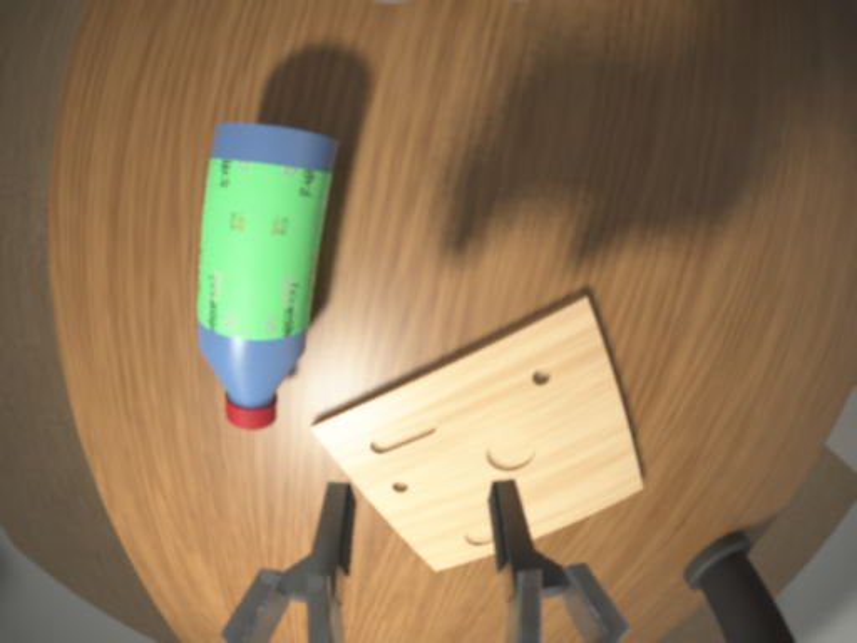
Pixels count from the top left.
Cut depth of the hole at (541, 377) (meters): 0.006 m
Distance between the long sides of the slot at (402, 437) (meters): 0.012 m
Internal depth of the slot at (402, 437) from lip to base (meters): 0.004 m
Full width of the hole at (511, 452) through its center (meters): 0.032 m
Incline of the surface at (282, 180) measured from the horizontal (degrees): 35 degrees
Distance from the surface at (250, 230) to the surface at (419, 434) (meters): 0.152 m
